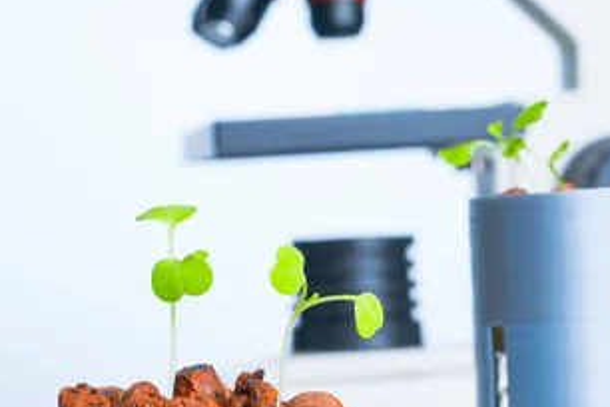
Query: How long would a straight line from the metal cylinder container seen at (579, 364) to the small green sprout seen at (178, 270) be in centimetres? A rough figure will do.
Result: 10 centimetres
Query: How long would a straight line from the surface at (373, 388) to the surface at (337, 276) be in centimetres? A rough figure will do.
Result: 4 centimetres
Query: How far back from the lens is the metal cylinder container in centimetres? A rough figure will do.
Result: 56 centimetres
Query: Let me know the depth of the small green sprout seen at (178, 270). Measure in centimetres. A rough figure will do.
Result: 50 centimetres
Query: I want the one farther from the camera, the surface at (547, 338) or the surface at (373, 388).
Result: The surface at (373, 388)
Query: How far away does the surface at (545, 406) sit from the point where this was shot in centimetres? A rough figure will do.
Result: 56 centimetres
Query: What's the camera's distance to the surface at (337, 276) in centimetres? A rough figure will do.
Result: 75 centimetres
